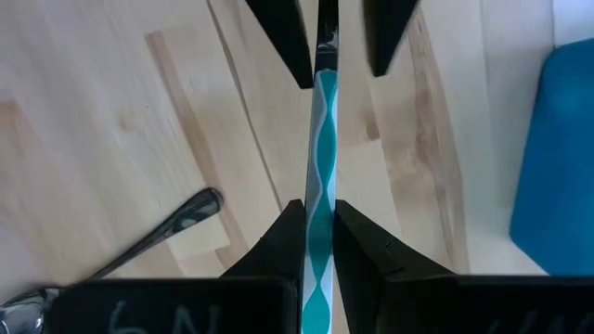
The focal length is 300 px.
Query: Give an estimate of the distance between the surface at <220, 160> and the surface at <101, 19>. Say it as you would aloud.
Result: Eleven centimetres.
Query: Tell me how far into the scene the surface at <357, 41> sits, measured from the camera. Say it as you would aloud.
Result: Twenty centimetres.
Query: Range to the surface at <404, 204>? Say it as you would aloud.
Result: Twenty-four centimetres.
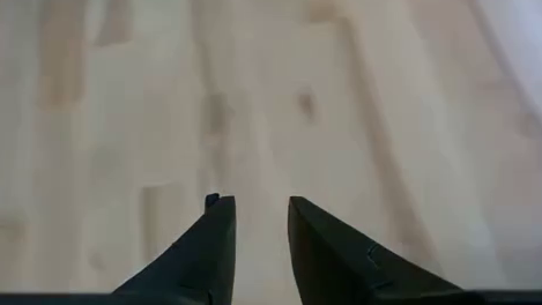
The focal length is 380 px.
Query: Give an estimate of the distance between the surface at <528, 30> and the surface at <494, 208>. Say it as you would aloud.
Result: Fourteen centimetres.
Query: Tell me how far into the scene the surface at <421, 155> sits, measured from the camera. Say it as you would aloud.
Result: Twenty-six centimetres.
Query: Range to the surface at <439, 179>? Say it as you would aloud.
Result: Twenty-six centimetres.
